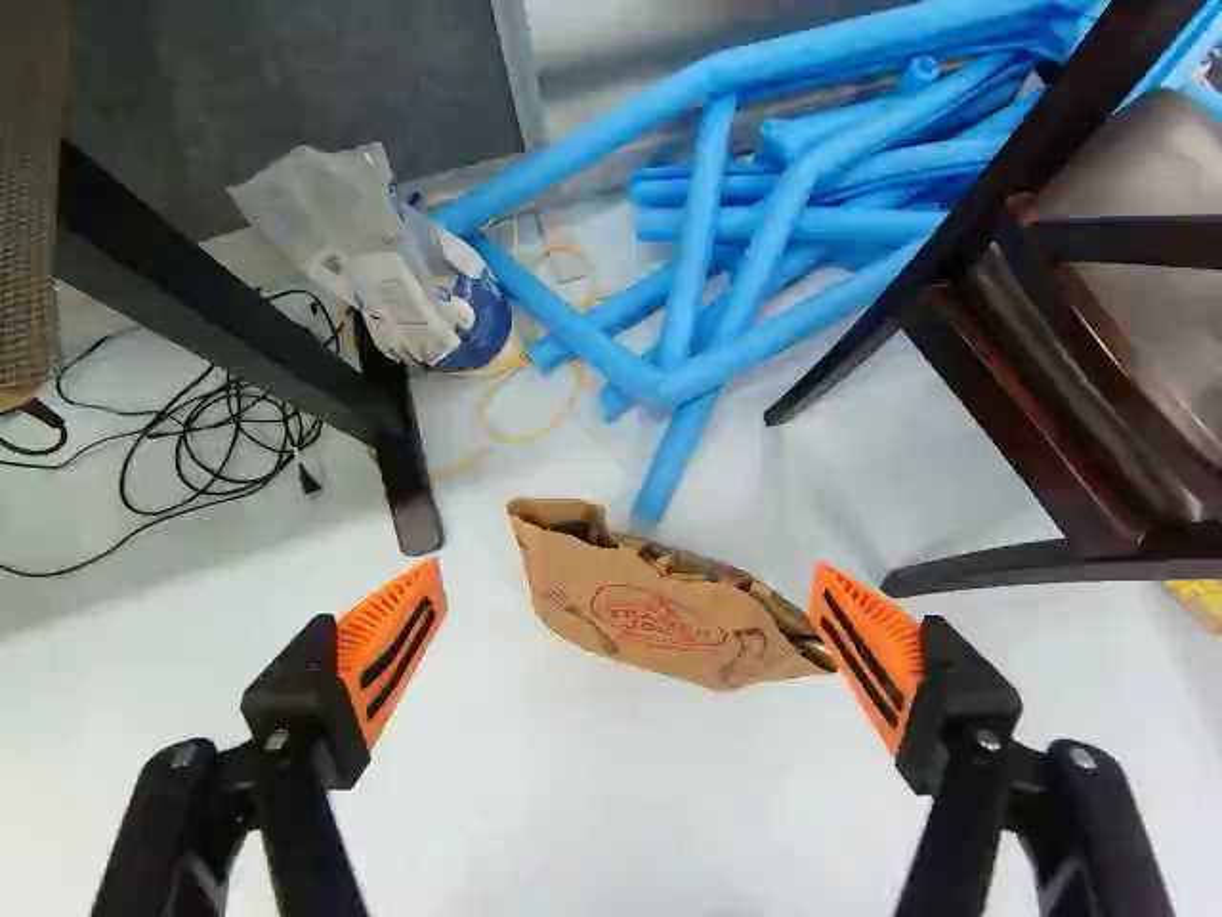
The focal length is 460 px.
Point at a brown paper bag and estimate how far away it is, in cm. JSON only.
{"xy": [652, 606], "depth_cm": 54.7}
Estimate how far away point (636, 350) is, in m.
0.87
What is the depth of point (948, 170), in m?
0.80
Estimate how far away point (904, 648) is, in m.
0.13
